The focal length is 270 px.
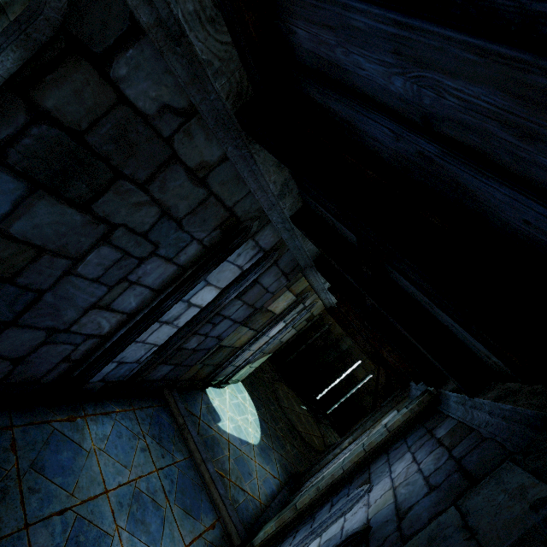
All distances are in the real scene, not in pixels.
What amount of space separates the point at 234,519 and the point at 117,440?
2.42 m

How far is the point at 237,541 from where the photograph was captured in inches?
177

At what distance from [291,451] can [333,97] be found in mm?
9666

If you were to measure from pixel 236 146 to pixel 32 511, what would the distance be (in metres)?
4.24

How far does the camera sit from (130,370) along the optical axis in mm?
4469

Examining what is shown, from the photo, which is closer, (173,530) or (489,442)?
(489,442)

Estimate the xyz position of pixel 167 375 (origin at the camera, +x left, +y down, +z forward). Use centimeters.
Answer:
(210, 202, 540)

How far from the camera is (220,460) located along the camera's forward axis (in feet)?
18.5

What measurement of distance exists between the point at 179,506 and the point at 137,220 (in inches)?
170

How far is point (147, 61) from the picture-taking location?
187 cm

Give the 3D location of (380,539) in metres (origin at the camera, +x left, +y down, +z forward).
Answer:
(-0.78, 1.95, 2.00)

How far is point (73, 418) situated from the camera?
12.5ft

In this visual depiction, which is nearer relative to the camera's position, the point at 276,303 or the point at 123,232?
the point at 123,232

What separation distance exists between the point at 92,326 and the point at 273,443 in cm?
686

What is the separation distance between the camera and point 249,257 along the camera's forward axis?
4.24 meters

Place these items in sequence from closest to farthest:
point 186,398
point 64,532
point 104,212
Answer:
point 104,212 → point 64,532 → point 186,398

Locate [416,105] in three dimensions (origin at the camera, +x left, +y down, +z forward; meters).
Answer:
(-0.58, -0.69, 1.12)

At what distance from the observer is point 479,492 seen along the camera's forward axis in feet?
4.26

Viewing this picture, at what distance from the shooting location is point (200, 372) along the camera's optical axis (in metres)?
6.39

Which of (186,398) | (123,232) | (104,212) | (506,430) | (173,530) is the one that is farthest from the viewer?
(186,398)

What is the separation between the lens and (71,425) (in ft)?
12.2

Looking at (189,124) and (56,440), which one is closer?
(189,124)

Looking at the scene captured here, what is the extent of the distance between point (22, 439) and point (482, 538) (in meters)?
4.35
